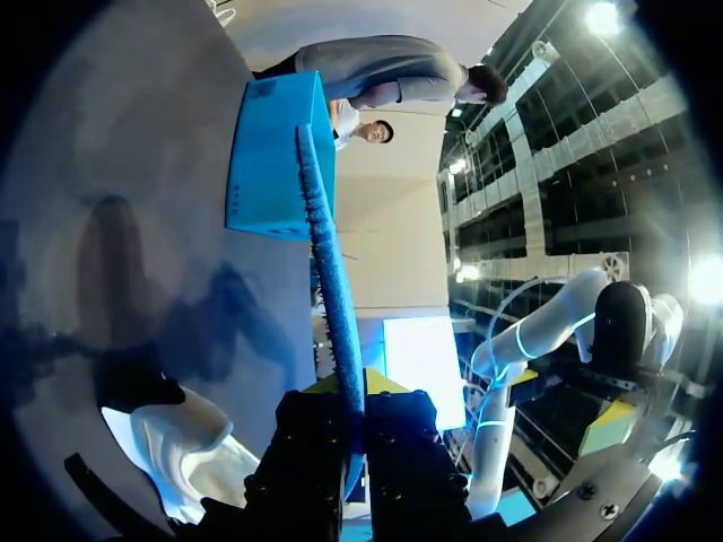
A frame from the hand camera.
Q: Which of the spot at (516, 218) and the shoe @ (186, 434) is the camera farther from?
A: The spot at (516, 218) is more distant.
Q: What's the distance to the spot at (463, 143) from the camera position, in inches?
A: Approximately 233.2 in.
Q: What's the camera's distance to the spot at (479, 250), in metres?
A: It's about 5.869 m away.
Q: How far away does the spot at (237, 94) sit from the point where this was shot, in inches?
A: It's 11.5 in away.
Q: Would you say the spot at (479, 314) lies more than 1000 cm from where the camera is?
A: No
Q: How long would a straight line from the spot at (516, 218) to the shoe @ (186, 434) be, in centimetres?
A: approx 583.5 cm
